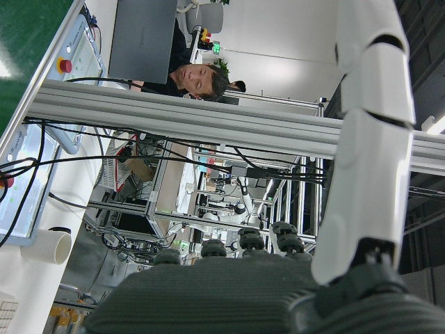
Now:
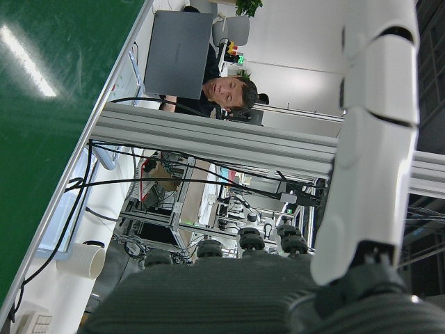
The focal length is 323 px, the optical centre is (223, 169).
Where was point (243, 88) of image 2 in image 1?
[212, 76]
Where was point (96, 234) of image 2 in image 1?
[63, 220]
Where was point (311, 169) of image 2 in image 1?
[259, 143]
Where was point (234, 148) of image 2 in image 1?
[185, 124]
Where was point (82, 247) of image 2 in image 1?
[47, 233]
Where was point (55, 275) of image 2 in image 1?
[19, 261]
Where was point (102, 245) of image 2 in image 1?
[68, 231]
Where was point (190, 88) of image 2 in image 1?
[156, 72]
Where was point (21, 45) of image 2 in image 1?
out of view
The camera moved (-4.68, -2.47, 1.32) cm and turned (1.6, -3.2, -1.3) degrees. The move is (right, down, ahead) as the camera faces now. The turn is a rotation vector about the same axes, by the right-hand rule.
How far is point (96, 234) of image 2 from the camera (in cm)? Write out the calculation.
Match in image 1: (63, 220)
Lens distortion: small
With the camera's turn undone = (63, 220) rotated by (-1.6, 3.2, 1.3) degrees = (83, 224)
Disparity in x = 83 - 96 = -13 px
Pixels from centre = 83 - 223 = -140 px
Depth = (focal length · move right - pixels from centre · move ahead) / disparity = (323 · (-4.68) - (-140) · 1.32) / (-13) = (-1511.64 - (-184.8)) / (-13) = -1326.84 / (-13) = 102.1 cm
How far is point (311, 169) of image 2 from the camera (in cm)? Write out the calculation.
Match in image 1: (259, 143)
Lens distortion: small
With the camera's turn undone = (259, 143) rotated by (-1.6, 3.2, 1.3) degrees = (278, 153)
Disparity in x = 278 - 311 = -33 px
Pixels from centre = 278 - 223 = 55 px
Depth = (focal length · move right - pixels from centre · move ahead) / disparity = (323 · (-4.68) - 55 · 1.32) / (-33) = (-1511.64 - 72.6) / (-33) = -1584.24 / (-33) = 48.0 cm
